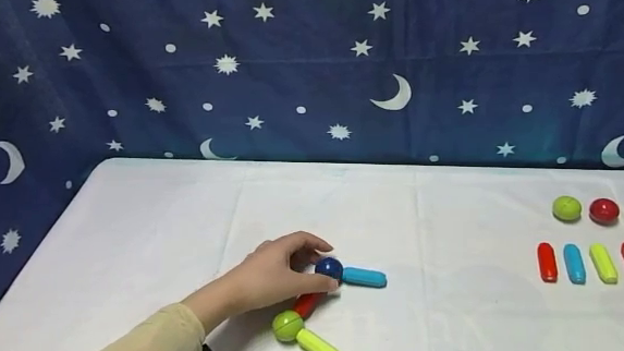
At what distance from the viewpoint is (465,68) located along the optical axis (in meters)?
0.69

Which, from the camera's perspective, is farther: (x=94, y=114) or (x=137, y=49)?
(x=94, y=114)

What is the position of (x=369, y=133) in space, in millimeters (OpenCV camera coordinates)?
(89, -74, 782)

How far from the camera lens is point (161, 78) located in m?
0.74

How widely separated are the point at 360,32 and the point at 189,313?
0.42 metres

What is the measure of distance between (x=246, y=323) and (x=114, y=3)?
472 mm

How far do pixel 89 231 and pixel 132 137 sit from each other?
17.6 centimetres

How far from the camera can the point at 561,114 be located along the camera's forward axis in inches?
28.77

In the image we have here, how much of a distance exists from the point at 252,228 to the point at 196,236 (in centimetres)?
7.8

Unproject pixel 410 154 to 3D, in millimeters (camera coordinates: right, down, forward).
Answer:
(157, -38, 801)

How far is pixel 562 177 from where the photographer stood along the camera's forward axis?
2.433 ft

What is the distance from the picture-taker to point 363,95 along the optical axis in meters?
0.73

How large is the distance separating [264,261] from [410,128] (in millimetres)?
327

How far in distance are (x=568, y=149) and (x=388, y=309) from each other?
402 mm

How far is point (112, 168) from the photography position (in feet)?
2.81

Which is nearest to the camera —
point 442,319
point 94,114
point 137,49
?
point 442,319

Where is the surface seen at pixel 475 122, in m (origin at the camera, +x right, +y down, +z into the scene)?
(0.248, -0.089, 0.756)

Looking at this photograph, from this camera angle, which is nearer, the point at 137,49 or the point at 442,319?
the point at 442,319

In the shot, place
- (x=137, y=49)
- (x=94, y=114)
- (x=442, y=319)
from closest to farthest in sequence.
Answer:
(x=442, y=319) → (x=137, y=49) → (x=94, y=114)

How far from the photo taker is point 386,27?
65.1 centimetres

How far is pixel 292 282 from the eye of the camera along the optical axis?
582mm

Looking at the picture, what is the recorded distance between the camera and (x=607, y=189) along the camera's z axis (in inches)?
27.89
